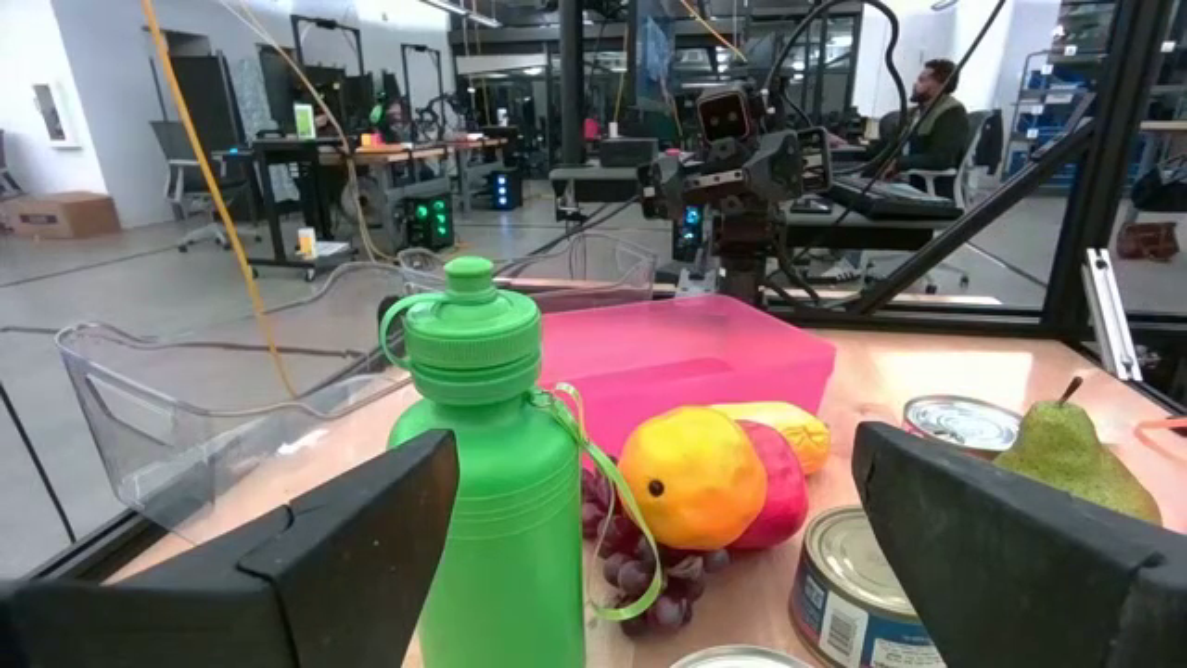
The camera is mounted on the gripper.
Any idea how wide the cap at (472,323) is (cm)? Use a full sentence. A gripper closing on the cap at (472,323) needs an opening of about 4.7 cm.
How do the cap at (472,323) and the can at (855,618) compare, which is closer to the camera? Use a full sentence. From the camera's viewpoint, the closer of the cap at (472,323) and the can at (855,618) is the cap.
